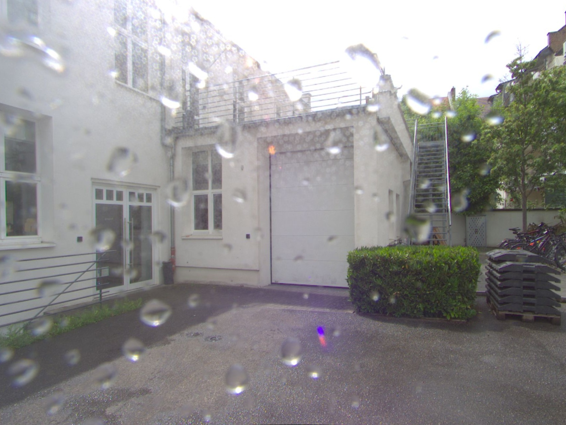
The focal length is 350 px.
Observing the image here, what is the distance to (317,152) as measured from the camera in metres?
8.84

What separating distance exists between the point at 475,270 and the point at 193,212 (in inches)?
290

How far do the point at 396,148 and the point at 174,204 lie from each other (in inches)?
266

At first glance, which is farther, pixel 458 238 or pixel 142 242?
pixel 458 238

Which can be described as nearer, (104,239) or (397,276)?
(397,276)

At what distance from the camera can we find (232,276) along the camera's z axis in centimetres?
904

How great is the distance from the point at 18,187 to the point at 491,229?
715 inches

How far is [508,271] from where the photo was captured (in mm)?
5094

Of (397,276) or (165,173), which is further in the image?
(165,173)

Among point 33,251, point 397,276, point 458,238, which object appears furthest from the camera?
point 458,238

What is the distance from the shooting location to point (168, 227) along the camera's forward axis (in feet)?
32.2

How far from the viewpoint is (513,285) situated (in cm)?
505

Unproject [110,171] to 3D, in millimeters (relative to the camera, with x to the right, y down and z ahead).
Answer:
(-3982, -914, 8152)

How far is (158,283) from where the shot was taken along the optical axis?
31.0ft

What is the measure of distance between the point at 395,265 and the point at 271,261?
4.38m

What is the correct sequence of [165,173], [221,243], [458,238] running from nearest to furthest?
[221,243]
[165,173]
[458,238]

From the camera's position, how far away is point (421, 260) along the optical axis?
207 inches

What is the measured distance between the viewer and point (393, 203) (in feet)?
33.4

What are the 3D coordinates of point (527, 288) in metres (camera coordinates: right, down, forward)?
(3.63, 1.08, 5.06)

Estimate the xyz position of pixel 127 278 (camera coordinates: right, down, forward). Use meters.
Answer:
(-3.84, 1.55, 8.64)

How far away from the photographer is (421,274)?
5297mm

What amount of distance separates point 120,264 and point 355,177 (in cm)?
734

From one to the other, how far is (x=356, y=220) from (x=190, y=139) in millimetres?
4975
